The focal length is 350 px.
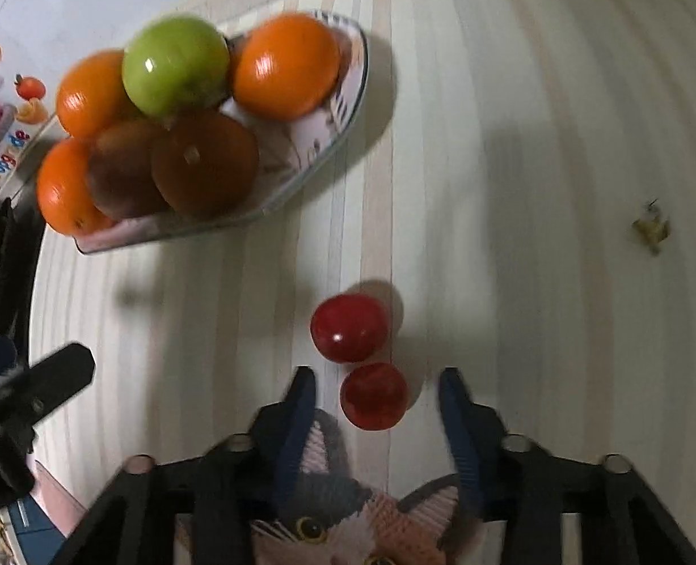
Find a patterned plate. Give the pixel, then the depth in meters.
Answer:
(348, 111), 0.144 meters

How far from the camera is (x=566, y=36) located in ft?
0.451

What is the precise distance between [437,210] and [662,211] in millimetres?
108

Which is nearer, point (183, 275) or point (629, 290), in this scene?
point (629, 290)

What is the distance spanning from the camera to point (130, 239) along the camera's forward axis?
7.38 inches

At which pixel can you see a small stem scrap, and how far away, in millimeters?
(651, 230), 108 millimeters

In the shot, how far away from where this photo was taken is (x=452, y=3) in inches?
6.69

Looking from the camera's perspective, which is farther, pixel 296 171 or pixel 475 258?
pixel 296 171

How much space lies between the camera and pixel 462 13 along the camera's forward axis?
16.6 cm

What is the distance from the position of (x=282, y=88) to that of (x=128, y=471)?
0.525 feet

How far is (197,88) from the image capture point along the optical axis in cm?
13.2

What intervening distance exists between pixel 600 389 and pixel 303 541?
15.2 cm

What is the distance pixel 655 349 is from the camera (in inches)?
3.94

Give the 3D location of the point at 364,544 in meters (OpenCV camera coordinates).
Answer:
(0.005, 0.119, 0.127)

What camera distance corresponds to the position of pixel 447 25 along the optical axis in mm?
167

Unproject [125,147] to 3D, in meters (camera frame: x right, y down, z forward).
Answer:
(-0.122, -0.072, 0.151)

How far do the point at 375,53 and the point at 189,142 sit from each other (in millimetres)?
125

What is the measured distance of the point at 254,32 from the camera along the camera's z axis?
0.465ft

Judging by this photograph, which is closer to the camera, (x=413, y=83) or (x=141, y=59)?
(x=141, y=59)
